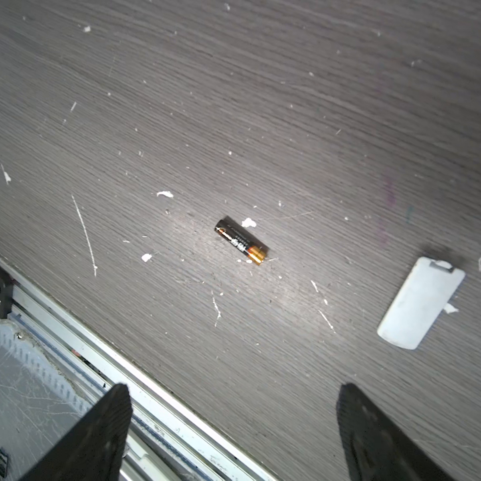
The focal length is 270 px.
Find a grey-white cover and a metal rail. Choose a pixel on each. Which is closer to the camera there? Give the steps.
Grey-white cover: at (419, 302), depth ≈ 16.8 cm
Metal rail: at (134, 375), depth ≈ 29.4 cm
Depths: 16.8 < 29.4
Answer: grey-white cover
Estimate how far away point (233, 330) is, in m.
0.233
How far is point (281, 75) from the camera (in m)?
0.172
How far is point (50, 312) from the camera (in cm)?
32.6
